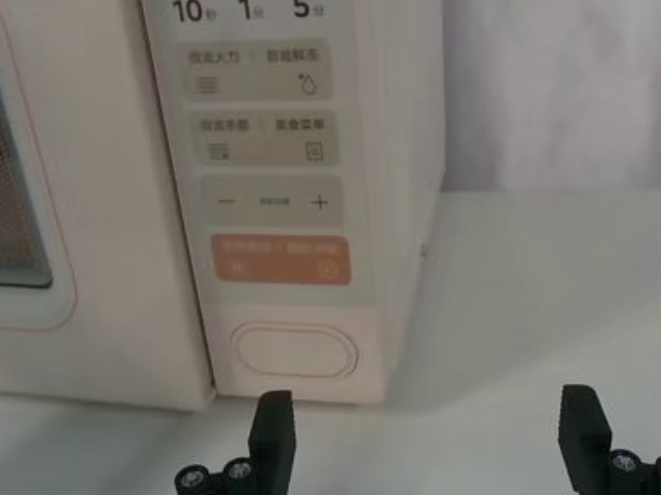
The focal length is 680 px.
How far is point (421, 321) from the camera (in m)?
0.376
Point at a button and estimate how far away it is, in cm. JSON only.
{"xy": [280, 350], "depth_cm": 29.4}
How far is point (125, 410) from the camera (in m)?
0.322
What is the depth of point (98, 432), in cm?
30.9
